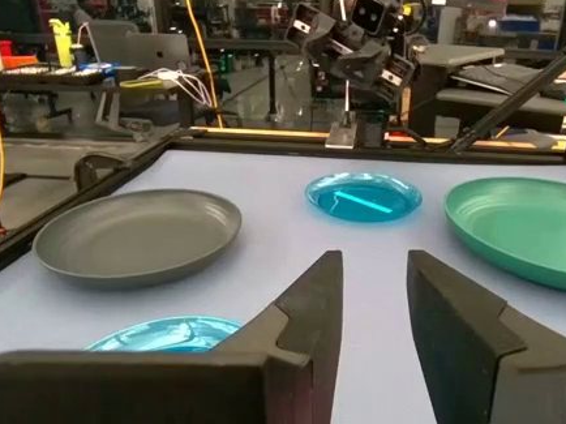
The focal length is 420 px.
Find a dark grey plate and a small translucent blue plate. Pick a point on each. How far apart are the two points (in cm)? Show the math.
Dark grey plate: pixel (137, 239), depth ≈ 46.1 cm
Small translucent blue plate: pixel (357, 196), depth ≈ 58.4 cm
Difference in the image plane ≈ 25.3 cm
Depth difference = 58.4 − 46.1 = 12.3 cm
Distance = √(difference in the image plane² + depth difference²) = √(25.3² + 12.3²) = 28.1 cm
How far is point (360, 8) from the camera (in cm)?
58.7
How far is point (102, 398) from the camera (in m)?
0.04
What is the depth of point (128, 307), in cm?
35.4
